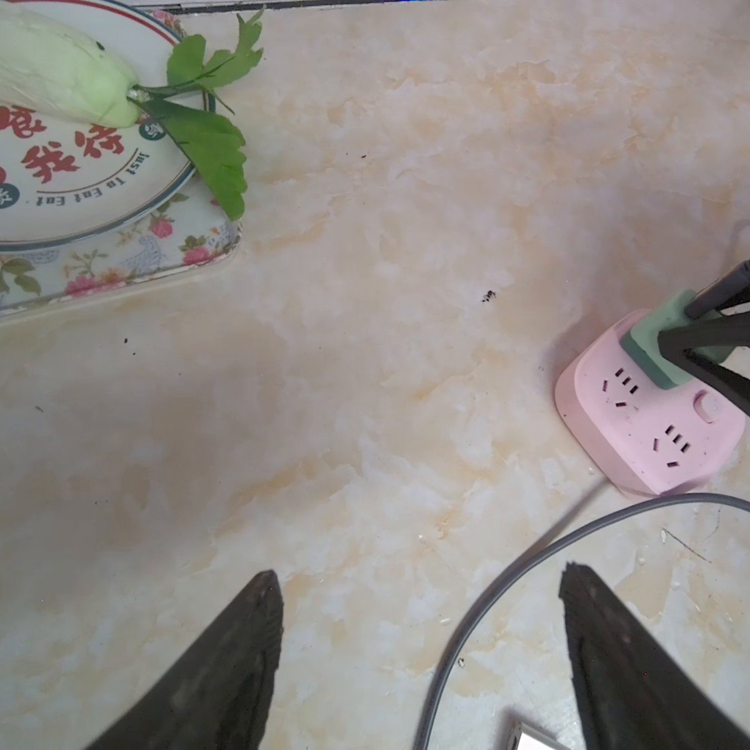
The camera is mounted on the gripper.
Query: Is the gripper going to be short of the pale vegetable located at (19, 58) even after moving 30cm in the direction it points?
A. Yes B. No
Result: B.
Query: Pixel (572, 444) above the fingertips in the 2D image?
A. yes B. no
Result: A.
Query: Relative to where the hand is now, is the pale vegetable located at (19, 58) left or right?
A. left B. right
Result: A.
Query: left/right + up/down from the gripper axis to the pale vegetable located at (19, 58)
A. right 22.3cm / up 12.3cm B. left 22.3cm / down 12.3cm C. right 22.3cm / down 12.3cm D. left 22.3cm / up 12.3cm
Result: D.
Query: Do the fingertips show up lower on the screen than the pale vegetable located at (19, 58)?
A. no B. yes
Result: B.
